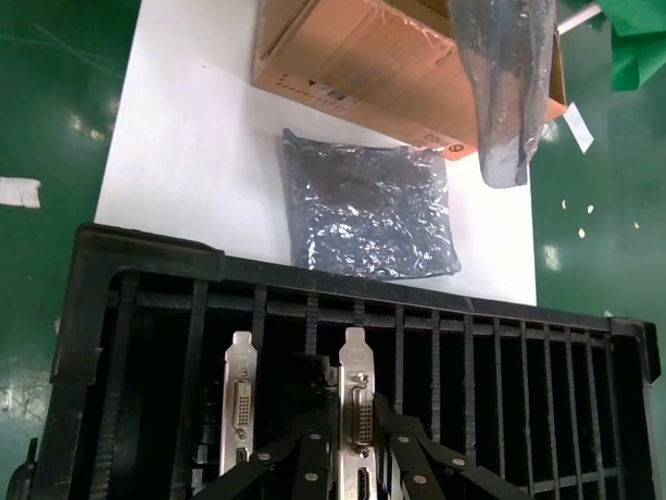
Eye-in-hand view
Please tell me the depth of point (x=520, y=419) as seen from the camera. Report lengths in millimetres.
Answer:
395 millimetres
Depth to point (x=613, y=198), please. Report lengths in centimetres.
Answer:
239.1 centimetres
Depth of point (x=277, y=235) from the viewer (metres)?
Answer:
0.436 metres
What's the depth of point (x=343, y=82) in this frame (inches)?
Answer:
17.2 inches
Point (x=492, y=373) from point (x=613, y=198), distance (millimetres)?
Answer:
2504 millimetres
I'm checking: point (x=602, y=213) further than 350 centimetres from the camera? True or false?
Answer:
false
